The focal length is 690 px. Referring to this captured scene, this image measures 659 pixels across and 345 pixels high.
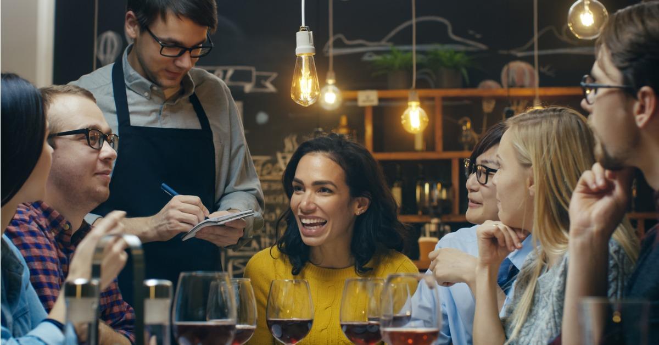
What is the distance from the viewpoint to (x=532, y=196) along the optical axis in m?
1.92

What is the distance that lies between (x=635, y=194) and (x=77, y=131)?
15.0 feet

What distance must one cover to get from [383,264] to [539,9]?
3801mm

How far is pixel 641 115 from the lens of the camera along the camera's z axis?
1.27 metres

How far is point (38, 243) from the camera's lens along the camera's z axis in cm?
168

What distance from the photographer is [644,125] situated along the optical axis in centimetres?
127

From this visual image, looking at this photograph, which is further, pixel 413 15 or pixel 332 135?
pixel 413 15

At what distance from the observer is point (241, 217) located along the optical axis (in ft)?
6.93

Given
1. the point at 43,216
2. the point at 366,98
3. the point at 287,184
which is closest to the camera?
the point at 43,216

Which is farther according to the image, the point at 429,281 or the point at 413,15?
the point at 413,15

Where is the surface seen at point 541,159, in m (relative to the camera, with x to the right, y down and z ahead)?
(0.55, -0.03, 1.77)

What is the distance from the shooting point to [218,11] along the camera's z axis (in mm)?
5496

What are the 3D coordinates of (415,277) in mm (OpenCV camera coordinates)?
(163, 198, 1307)

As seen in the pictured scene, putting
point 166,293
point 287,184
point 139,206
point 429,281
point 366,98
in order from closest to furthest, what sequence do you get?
1. point 166,293
2. point 429,281
3. point 139,206
4. point 287,184
5. point 366,98

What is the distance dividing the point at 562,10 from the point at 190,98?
410 centimetres

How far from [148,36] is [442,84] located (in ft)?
11.2

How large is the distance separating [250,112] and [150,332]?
453 centimetres

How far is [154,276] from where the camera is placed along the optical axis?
7.69ft

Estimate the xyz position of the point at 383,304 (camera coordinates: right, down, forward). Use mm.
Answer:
(99, 244, 1274)

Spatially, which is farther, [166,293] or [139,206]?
[139,206]

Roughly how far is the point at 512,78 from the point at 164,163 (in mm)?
3790

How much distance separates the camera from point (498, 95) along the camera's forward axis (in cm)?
533

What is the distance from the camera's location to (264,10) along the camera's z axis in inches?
218
